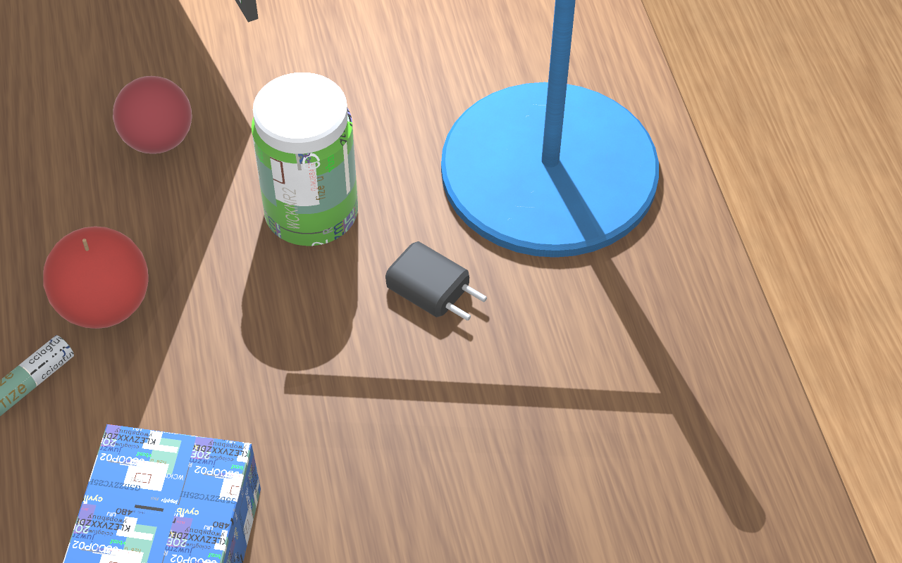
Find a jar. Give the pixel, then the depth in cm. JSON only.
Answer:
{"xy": [305, 158], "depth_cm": 100.2}

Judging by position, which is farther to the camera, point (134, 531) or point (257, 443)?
point (257, 443)

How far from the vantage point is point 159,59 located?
118.7 centimetres

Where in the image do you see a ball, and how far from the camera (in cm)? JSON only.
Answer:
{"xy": [152, 115], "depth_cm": 108.9}

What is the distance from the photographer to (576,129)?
1.13 metres

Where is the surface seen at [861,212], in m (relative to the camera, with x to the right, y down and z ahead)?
(0.561, -0.095, 2.088)

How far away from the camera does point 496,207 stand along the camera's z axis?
1.09 m

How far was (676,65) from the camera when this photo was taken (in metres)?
2.24

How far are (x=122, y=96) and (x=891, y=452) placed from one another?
3.770 feet

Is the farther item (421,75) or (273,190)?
(421,75)

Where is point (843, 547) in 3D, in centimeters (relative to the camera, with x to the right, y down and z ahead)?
(24.5, 16.6, 95.3)

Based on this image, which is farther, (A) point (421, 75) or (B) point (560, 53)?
(A) point (421, 75)

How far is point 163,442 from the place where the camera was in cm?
92.3

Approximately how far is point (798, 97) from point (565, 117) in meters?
1.16

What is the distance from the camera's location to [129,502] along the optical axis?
899 millimetres

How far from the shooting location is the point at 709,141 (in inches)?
84.99

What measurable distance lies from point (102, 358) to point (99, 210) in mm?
127

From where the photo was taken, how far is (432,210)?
1.10 m

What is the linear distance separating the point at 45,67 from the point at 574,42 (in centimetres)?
41.2
